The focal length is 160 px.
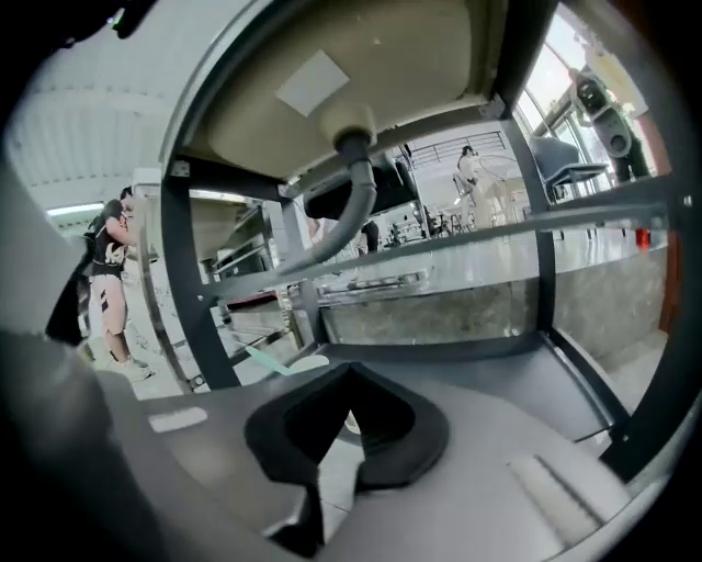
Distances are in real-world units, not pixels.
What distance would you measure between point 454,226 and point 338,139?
3679 millimetres

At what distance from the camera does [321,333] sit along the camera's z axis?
0.56 m

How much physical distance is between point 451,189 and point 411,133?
6.13 metres

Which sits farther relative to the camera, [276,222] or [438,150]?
[438,150]

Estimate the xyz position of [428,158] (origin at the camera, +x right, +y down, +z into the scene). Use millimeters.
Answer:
(2580, -4174, 4636)

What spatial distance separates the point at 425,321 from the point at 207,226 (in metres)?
0.71

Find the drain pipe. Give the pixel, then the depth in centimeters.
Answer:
[359,209], 21.3 centimeters

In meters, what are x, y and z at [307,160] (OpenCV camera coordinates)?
(-0.092, -0.242, 0.286)

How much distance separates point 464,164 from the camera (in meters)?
1.88

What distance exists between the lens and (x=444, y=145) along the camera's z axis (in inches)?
167.44

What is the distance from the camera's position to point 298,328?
635 millimetres

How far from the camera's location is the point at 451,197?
4.80m

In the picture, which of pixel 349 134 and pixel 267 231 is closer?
pixel 349 134

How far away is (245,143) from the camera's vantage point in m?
0.19

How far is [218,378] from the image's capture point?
9.77 inches

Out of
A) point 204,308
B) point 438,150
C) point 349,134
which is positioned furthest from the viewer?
point 438,150

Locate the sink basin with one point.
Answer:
(362, 67)

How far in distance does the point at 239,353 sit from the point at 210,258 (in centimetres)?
38.9

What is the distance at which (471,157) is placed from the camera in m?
1.79
